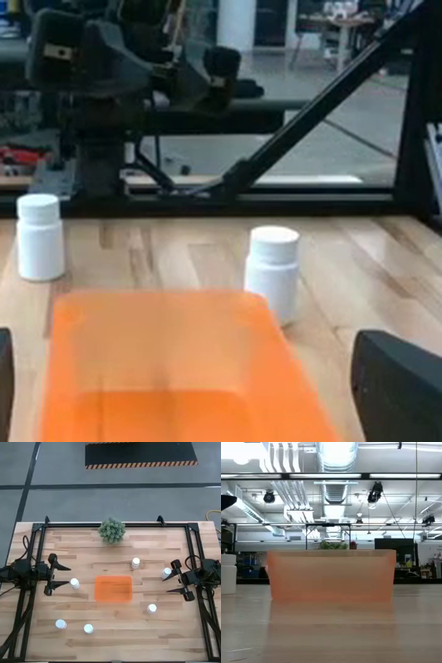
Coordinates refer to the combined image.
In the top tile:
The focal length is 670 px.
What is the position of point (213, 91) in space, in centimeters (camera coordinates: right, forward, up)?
(-0.9, 60.4, 11.4)

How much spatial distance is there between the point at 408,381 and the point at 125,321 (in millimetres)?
343

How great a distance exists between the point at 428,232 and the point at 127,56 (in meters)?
0.412

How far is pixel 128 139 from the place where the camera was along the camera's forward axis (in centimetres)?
74.1

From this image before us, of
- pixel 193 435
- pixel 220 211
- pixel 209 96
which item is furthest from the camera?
pixel 220 211

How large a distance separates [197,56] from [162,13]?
0.047 m

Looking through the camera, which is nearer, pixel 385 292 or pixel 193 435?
pixel 193 435

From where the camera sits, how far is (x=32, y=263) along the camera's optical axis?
1.926ft

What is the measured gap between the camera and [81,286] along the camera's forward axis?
0.586 metres

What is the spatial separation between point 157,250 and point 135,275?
0.068 meters

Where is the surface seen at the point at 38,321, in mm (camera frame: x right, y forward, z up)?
(-147, 518, -80)

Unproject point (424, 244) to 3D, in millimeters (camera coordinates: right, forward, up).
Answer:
(209, 738, -26)

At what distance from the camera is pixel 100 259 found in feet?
2.112

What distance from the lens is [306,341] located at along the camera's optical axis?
1.715 feet

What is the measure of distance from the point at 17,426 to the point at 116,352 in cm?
7.8

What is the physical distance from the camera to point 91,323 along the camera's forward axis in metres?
0.415

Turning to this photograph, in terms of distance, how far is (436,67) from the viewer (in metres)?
0.783

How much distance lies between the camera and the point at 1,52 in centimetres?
99.7

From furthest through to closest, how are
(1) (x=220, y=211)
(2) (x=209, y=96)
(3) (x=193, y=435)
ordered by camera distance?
(1) (x=220, y=211)
(2) (x=209, y=96)
(3) (x=193, y=435)

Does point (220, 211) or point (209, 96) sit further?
point (220, 211)

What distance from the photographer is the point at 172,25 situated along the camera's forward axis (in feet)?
1.945
